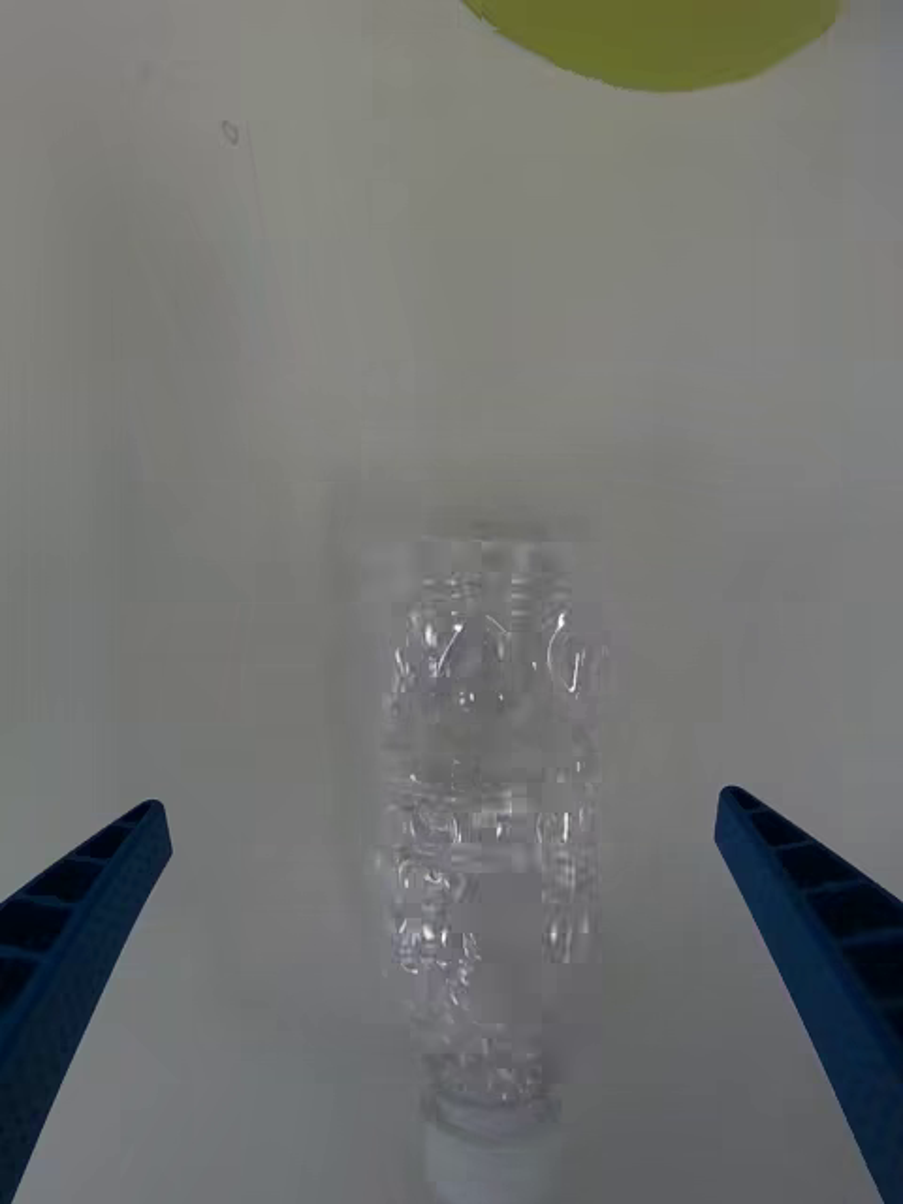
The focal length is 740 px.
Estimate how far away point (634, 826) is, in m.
0.210
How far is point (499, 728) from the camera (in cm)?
20.4
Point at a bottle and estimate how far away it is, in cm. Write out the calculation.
Position in the image: (488, 851)
Endpoints: (378, 868), (594, 876)
Size in pixels = sqrt((594 - 378)**2 + (876 - 868)**2) = 216 px
True size ~ 6.0 cm
Distance = focal length * true size / size in pixels = 740 * 6.0 / 216 = 20.6 cm
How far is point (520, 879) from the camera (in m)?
0.203
